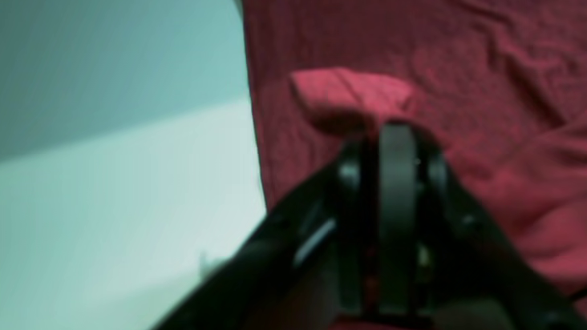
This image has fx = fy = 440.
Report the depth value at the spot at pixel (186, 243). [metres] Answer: About 0.288 m.
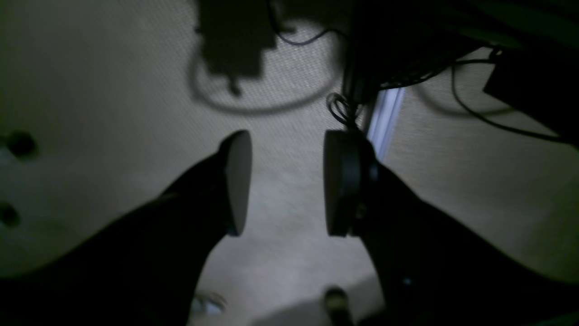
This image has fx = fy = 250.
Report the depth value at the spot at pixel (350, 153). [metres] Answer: About 0.082 m.
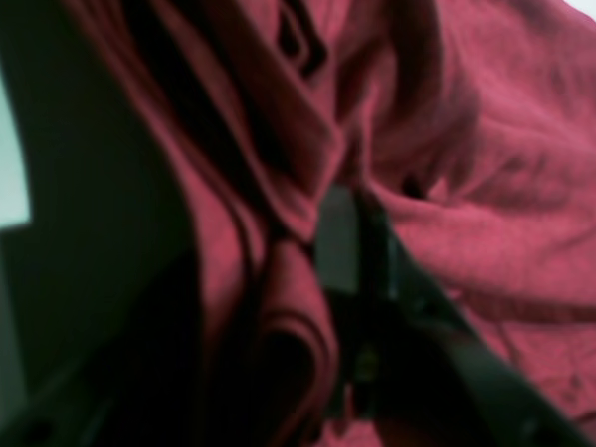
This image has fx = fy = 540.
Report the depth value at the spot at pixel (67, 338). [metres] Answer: About 0.115 m.
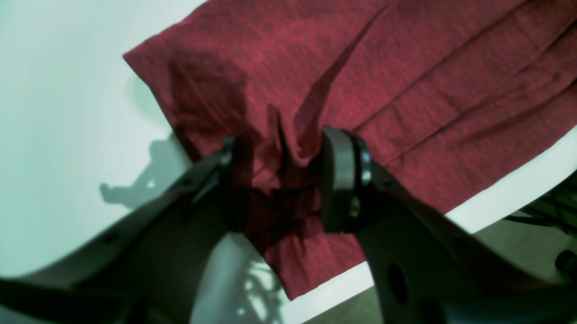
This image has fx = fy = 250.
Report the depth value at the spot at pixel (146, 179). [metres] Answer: About 0.161 m.
